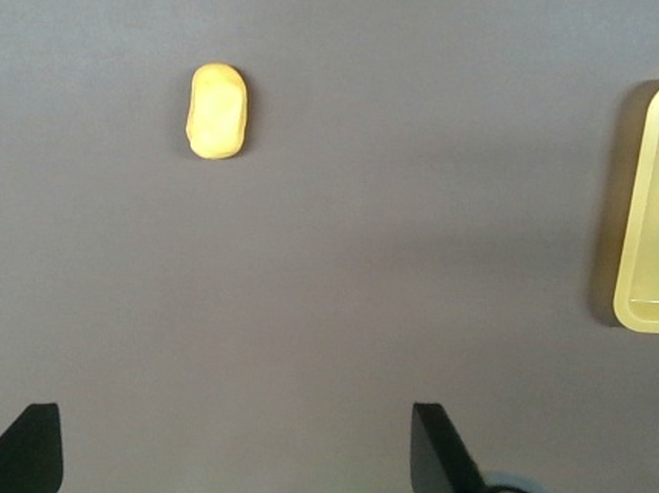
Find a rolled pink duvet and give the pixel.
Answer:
Not in frame
At which pixel can you see the potato, and how far away, in metres?
Answer:
x=217, y=112, 0.56 m
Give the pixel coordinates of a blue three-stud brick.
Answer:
Not found
